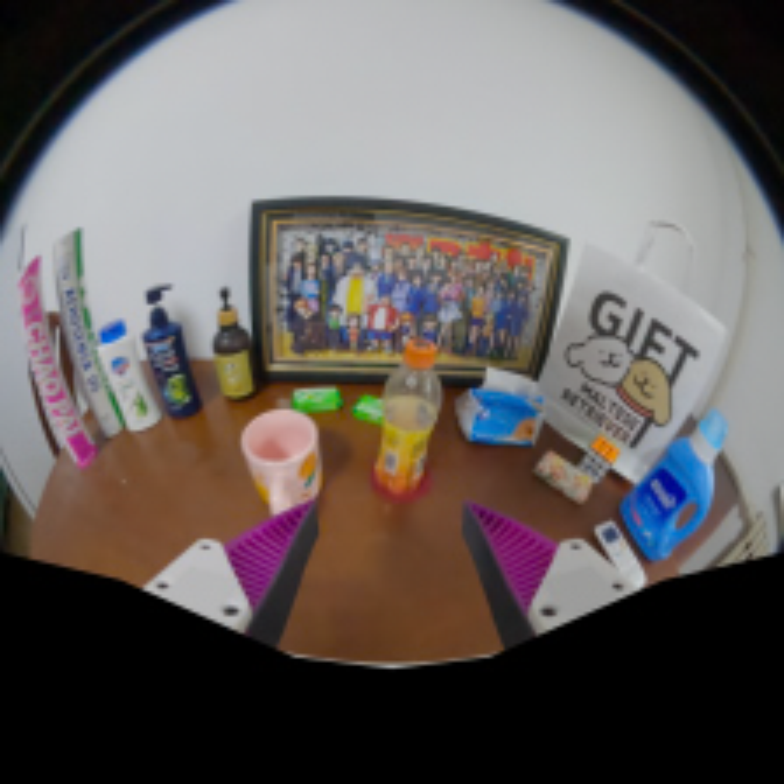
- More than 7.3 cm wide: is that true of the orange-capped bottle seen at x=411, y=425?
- no
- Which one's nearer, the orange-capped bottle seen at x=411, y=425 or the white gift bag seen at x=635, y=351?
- the orange-capped bottle
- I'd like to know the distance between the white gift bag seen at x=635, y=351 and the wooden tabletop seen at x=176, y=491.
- approximately 749 mm
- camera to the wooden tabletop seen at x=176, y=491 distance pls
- approximately 344 mm
